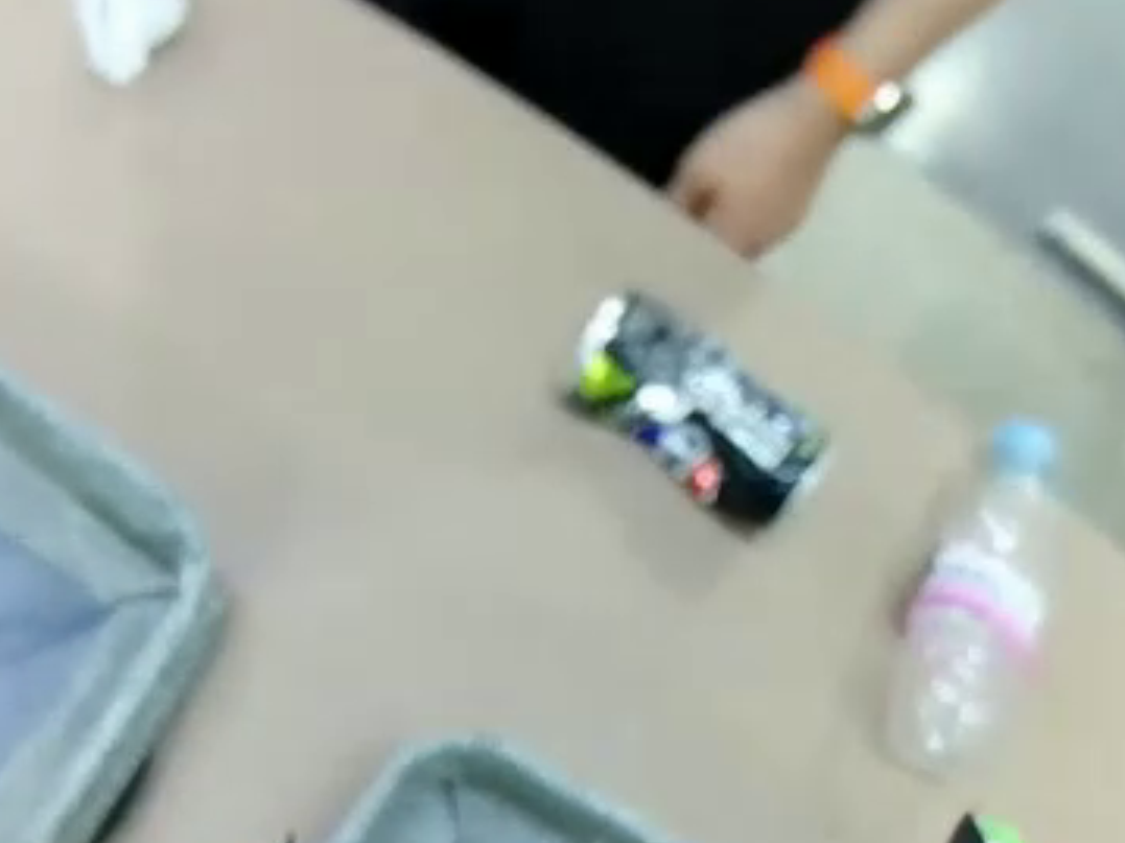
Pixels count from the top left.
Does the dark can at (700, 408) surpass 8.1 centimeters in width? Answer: No.
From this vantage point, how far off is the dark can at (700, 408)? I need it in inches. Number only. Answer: 18.3
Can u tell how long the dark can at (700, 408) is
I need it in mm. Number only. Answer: 110
